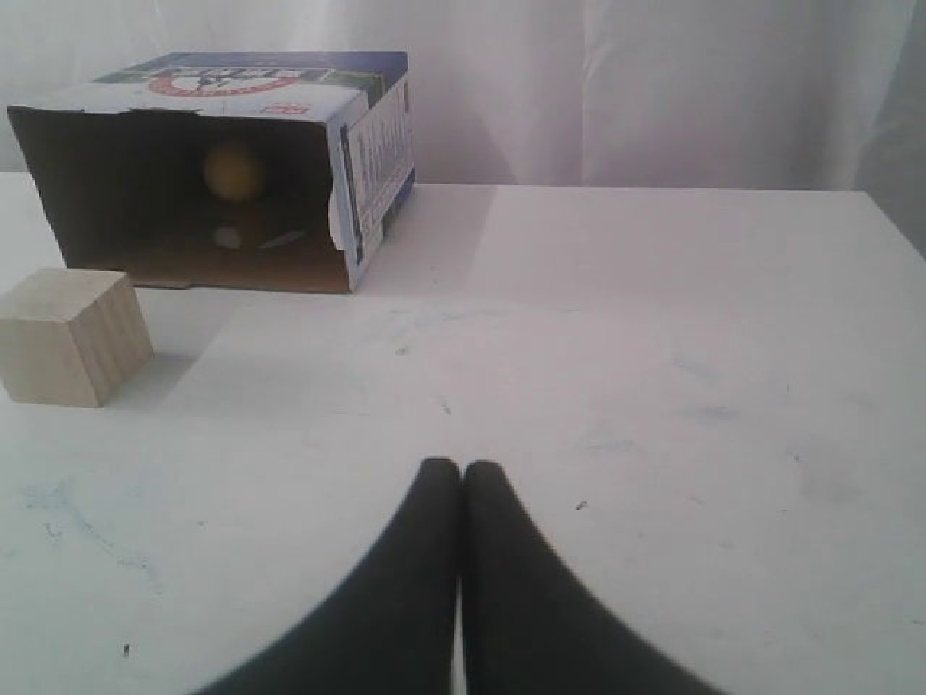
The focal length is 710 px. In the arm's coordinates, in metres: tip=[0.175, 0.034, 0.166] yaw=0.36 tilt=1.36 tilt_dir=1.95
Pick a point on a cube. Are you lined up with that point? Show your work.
Cube: at (75, 339)
Going straight down, the gripper lands: below the image
Gap right in the image ≈ -0.228 m
Gap up in the image ≈ 0.256 m
Image right, in the arm's axes = (cos(yaw), sin(yaw)) = (cos(0.36), sin(0.36)) = (0.936, 0.352)
Image up, in the arm's axes = (-sin(yaw), cos(yaw)) = (-0.352, 0.936)
Move = gap right · image right + gap up · image up = -0.228 · (0.936, 0.352) + 0.256 · (-0.352, 0.936) = (-0.304, 0.159) m
Goal = tip + move = (0.175, 0.034) + (-0.304, 0.159) = (-0.129, 0.193) m
Distance to move = √((-0.304)² + 0.159²) = 0.343 m
Lined up (within 0.02 m)? 0.343 ≥ 0.02, so no
